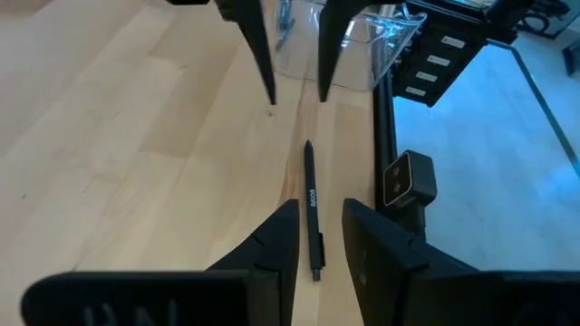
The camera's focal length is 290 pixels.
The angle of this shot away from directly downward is 37°.
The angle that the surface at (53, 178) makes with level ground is 0°.
